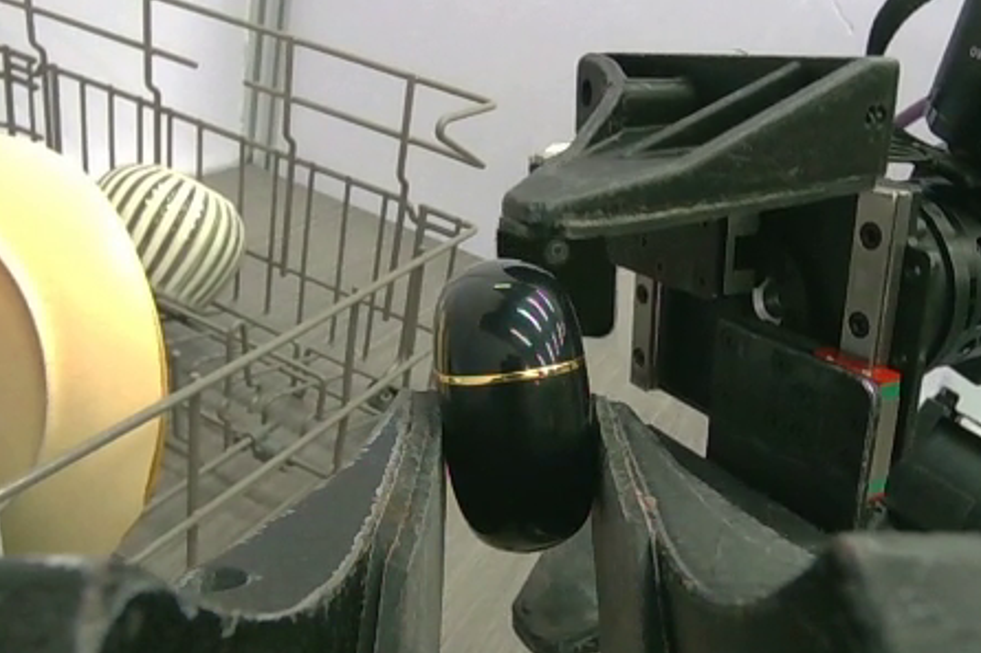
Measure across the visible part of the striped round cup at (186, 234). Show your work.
Physical span ≈ 8.8 cm
Edge pixels: (151, 166), (217, 293)
Apparent span = sqrt((217 - 151)^2 + (293 - 166)^2) = 143 px
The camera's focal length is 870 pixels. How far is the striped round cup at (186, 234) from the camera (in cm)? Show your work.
Depth = focal length * physical span / apparent span = 870 * 8.8 / 143 = 53.5 cm
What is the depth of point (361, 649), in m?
0.07
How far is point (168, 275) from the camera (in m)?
0.53
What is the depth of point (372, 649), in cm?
7.3
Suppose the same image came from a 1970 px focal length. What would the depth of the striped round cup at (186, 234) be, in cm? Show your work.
Depth = focal length * physical span / apparent span = 1970 * 8.8 / 143 = 121.2 cm
